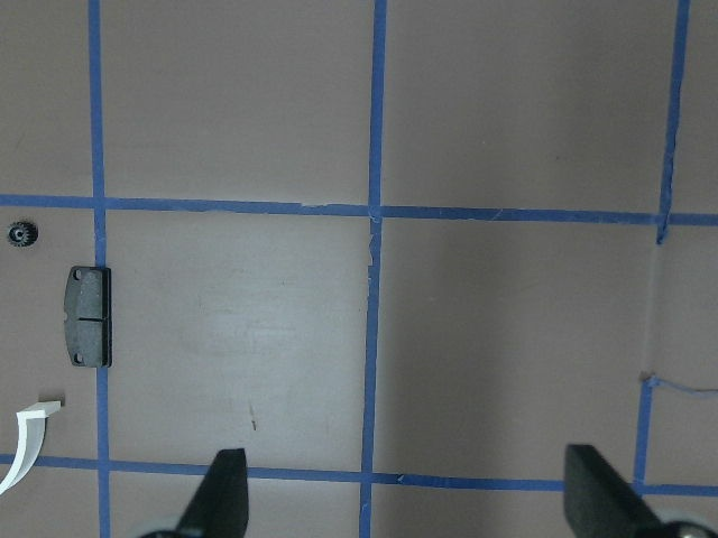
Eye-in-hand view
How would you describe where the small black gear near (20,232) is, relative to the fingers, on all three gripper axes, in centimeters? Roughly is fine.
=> 31 cm to the left, 6 cm up and 30 cm forward
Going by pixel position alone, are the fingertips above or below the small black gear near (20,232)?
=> below
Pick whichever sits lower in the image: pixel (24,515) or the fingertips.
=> pixel (24,515)
